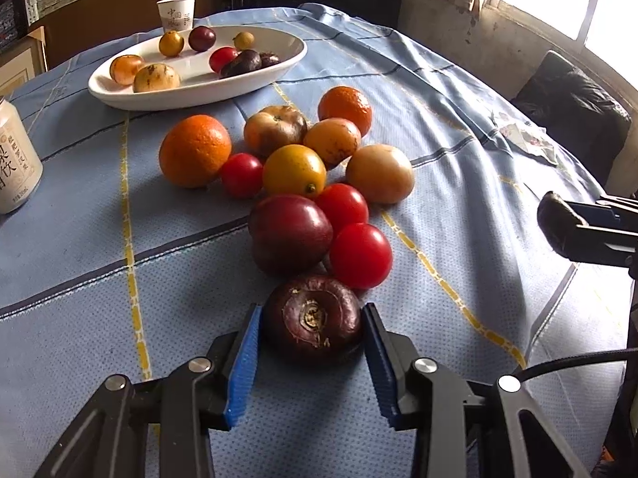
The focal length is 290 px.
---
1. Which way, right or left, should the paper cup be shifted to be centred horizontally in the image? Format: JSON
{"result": "right"}
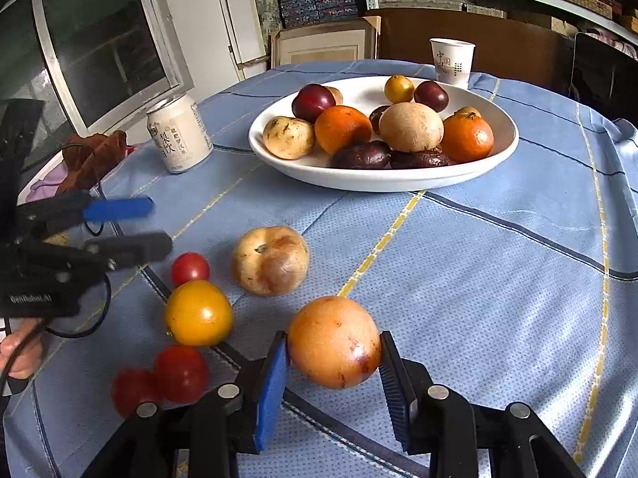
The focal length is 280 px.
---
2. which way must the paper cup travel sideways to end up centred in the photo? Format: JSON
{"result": "left"}
